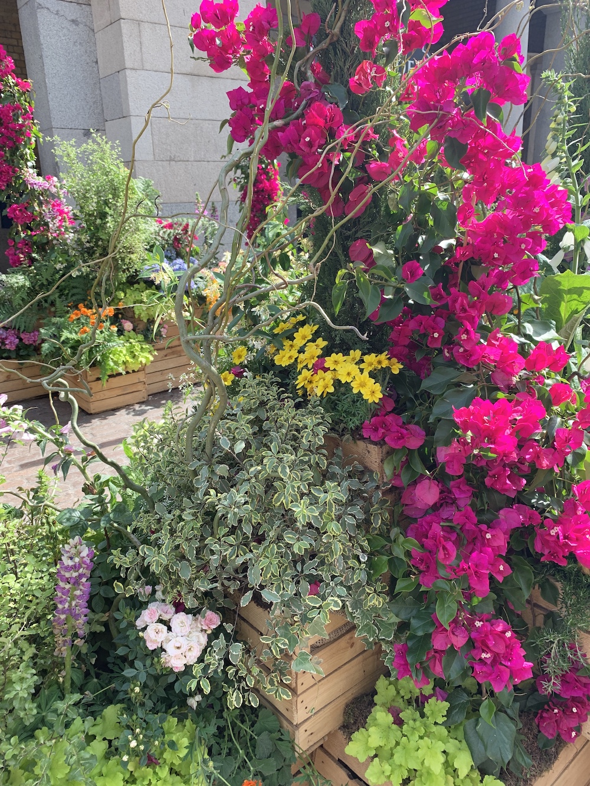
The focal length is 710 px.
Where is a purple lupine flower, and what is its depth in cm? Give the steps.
Position in the image: (72, 594)
Endpoints: (65, 656), (79, 537)
Apparent size = √((79 − 65)² + (656 − 537)²) = 120 px
Physical size ≈ 24.5 cm
Depth = focal length × physical size ÷ apparent size = 710 × 24.5 ÷ 120 = 145.0 cm
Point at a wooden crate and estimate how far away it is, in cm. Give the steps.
Position in the image: (312, 688)
Endpoints: (252, 603), (344, 707)
Apparent size = √((344 − 252)² + (707 − 603)²) = 139 px
Physical size ≈ 30.1 cm
Depth = focal length × physical size ÷ apparent size = 710 × 30.1 ÷ 139 = 153.7 cm
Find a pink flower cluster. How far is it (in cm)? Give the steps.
Position in the image: (483, 653)
Endpoints: (393, 646), (524, 654)
Apparent size = √((524 − 393)² + (654 − 646)²) = 131 px
Physical size ≈ 24.8 cm
Depth = focal length × physical size ÷ apparent size = 710 × 24.8 ÷ 131 = 134.4 cm
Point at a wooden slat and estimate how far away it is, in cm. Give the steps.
Position in the image: (325, 714)
Endpoints: (291, 733), (386, 672)
Apparent size = √((386 − 291)² + (733 − 672)²) = 113 px
Physical size ≈ 24.7 cm
Depth = focal length × physical size ÷ apparent size = 710 × 24.7 ÷ 113 = 155.2 cm
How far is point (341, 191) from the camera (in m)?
1.550
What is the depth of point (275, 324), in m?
1.812
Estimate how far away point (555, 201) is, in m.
1.326
